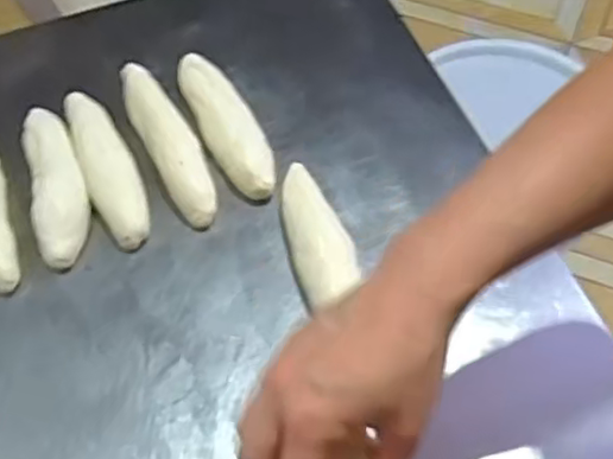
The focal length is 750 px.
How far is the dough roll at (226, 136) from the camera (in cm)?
63.9
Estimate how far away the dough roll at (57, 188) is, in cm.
61.8
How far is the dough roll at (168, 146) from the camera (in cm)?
63.8
